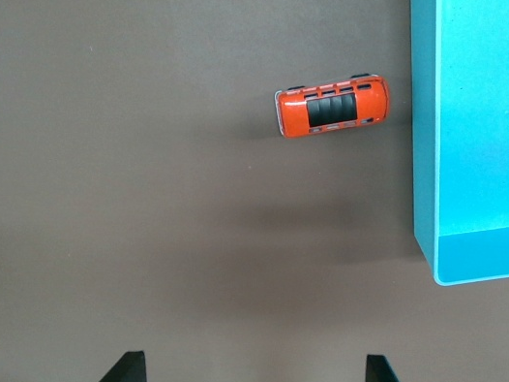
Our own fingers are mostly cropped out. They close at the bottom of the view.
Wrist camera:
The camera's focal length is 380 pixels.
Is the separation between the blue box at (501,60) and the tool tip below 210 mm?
nope
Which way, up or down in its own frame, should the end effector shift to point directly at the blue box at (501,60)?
up
